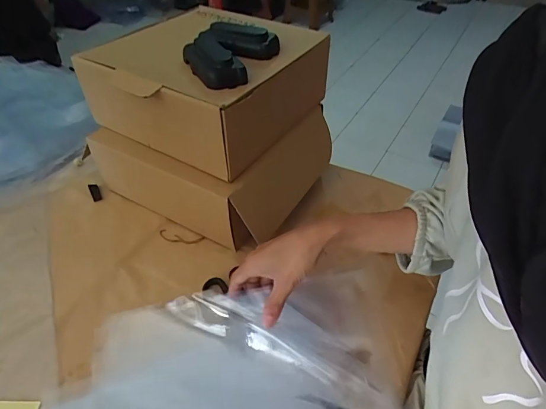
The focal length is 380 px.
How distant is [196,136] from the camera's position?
0.446 m

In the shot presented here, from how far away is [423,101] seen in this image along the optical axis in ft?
7.059

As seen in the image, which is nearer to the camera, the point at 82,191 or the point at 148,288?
the point at 148,288

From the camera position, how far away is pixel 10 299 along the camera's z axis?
469 mm

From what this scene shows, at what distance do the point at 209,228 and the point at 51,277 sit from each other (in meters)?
0.212

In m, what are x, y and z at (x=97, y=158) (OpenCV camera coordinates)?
(-0.259, -0.068, 0.565)

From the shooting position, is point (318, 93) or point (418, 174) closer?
point (318, 93)

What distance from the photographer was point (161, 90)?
428 millimetres

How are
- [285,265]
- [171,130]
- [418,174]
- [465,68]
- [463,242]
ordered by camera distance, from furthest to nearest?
1. [465,68]
2. [418,174]
3. [171,130]
4. [285,265]
5. [463,242]

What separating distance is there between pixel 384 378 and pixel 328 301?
3.89 inches

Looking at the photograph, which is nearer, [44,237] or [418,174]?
[44,237]

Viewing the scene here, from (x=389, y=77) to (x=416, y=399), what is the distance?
215.2cm

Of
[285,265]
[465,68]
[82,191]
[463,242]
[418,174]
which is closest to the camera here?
[463,242]

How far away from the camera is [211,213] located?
1.642ft

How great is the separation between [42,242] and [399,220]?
480 millimetres

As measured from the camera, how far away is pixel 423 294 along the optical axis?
1.551 ft

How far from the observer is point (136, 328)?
411mm

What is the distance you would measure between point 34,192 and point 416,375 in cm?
62.5

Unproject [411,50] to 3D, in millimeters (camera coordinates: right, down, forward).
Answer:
(876, -974, 2418)

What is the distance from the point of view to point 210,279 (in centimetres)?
48.7

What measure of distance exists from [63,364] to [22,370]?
41 mm

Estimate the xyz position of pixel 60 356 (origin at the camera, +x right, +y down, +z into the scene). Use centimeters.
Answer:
(-23.7, 17.0, 42.7)

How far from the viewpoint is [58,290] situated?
481 millimetres
